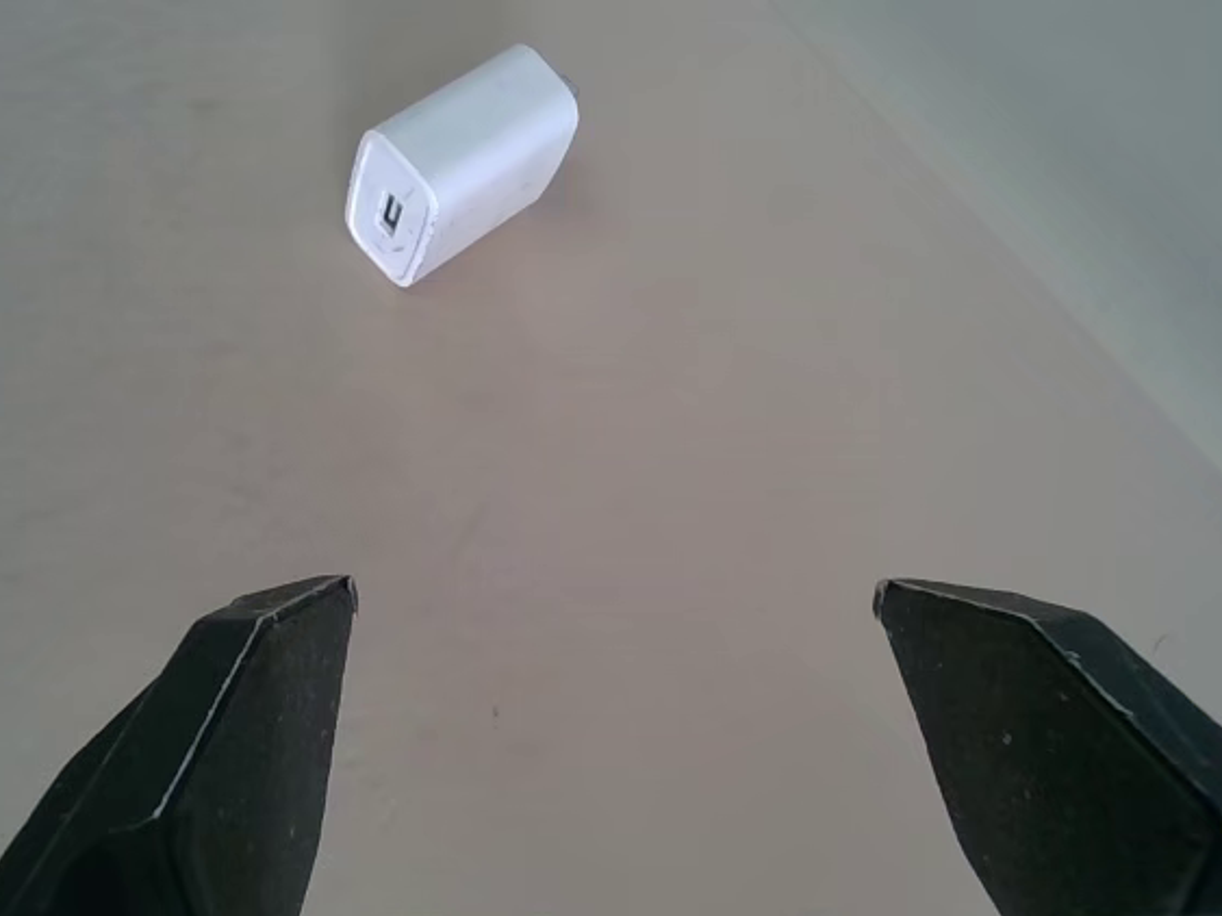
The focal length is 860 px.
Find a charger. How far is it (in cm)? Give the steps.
Location: (459, 163)
Opposite edges: (352, 234), (568, 85)
Size in the image = sqrt((568 - 352)^2 + (234 - 85)^2) = 262 px
True size ≈ 5.7 cm
Distance = focal length * true size / size in the image = 860 * 5.7 / 262 = 18.7 cm
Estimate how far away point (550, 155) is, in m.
0.191
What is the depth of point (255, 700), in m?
0.072
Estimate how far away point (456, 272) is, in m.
0.207
